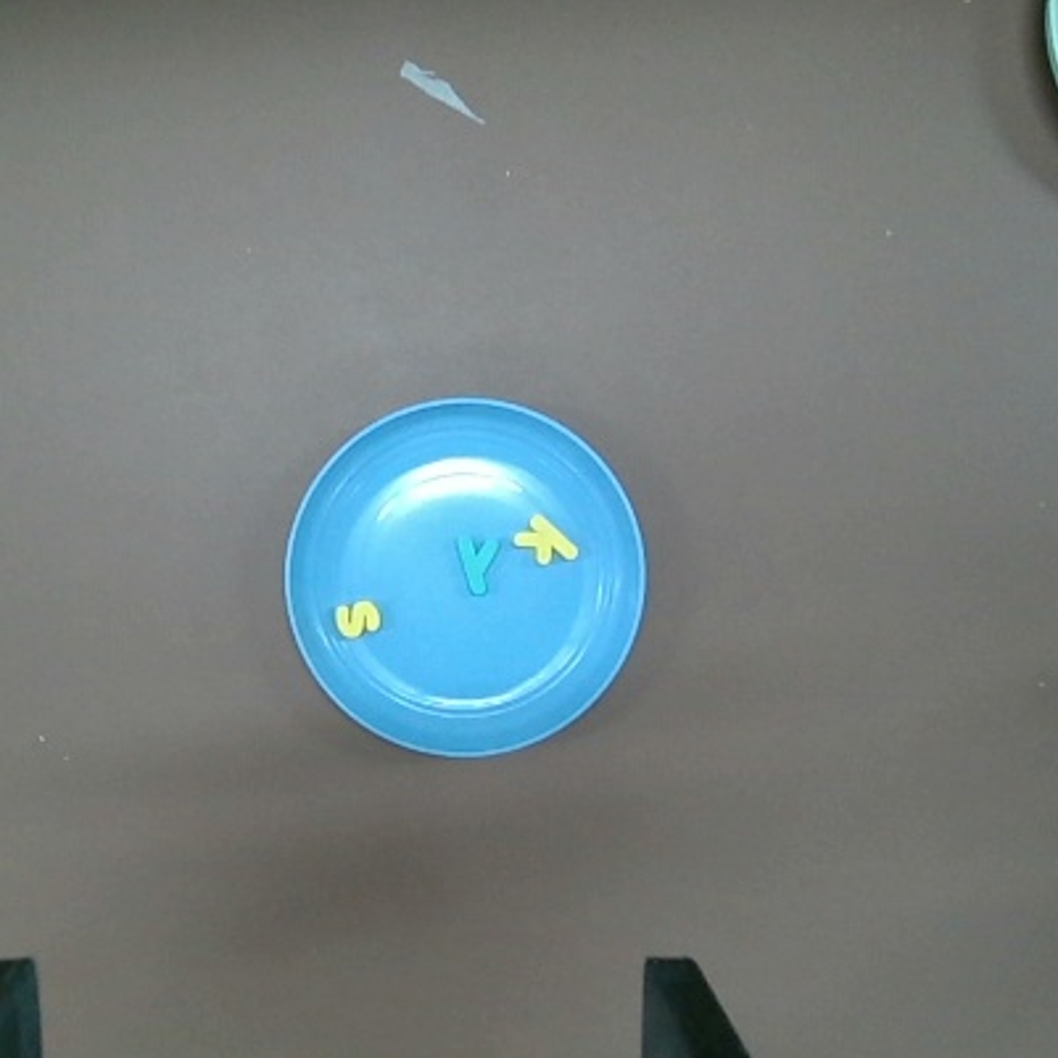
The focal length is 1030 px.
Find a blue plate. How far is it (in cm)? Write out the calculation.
Position in the image: (468, 563)
Endpoints: (338, 705), (592, 451)
Apparent size = √((592 − 338)² + (705 − 451)²) = 359 px
Physical size ≈ 19.7 cm
Depth = focal length × physical size / apparent size = 1030 × 19.7 / 359 = 56.5 cm
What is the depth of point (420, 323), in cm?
57.3
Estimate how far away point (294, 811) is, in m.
0.597
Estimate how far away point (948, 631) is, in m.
0.593
